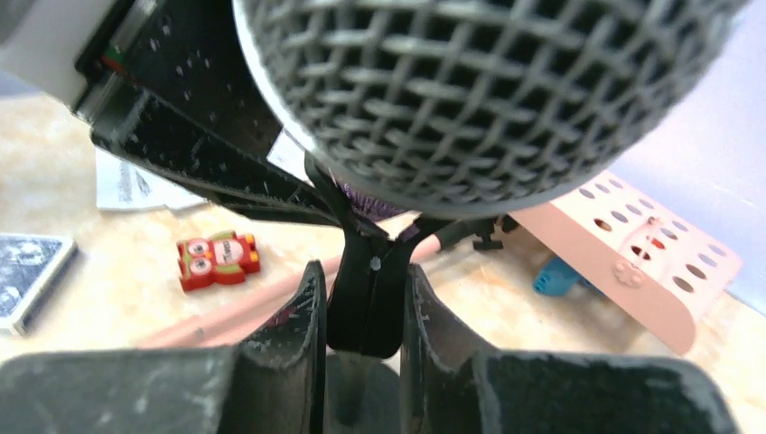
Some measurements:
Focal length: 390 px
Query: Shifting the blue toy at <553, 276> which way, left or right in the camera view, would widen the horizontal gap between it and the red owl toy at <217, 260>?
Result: right
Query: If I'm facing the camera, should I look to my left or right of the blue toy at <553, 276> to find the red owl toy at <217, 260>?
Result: right
